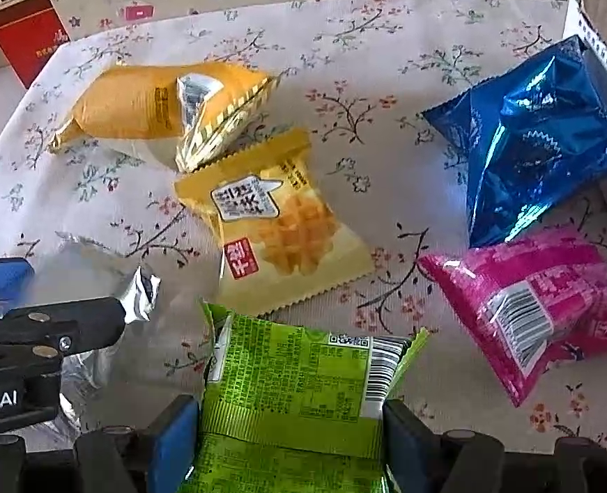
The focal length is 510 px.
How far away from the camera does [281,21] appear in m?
0.354

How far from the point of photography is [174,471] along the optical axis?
10.4cm

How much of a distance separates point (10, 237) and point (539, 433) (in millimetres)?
280

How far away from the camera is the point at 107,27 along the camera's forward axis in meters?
0.389

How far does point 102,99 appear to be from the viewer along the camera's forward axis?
253 mm

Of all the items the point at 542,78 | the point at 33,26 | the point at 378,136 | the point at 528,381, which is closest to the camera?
the point at 528,381

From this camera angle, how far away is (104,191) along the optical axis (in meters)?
0.270

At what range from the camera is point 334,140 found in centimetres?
26.6

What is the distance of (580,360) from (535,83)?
0.113 meters

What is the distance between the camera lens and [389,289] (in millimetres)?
212

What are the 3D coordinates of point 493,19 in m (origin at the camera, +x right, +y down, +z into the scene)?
(0.134, -0.163, 0.327)

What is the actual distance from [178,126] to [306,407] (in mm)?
167

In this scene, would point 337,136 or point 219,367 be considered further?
point 337,136

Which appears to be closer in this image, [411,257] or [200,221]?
[411,257]

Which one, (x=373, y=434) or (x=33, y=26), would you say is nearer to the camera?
(x=373, y=434)

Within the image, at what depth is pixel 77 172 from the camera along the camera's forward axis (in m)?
0.282

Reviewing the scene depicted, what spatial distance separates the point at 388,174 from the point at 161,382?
5.59 inches

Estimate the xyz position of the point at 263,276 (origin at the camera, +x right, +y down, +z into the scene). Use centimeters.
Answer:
(-1.6, 1.2, 20.8)

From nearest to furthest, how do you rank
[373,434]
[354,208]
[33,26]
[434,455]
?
[434,455], [373,434], [354,208], [33,26]

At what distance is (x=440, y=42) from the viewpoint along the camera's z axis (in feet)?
1.022

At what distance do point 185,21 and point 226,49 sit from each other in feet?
0.223

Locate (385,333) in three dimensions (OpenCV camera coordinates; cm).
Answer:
(3.2, 3.4, 20.1)

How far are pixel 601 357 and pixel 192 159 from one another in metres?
0.200
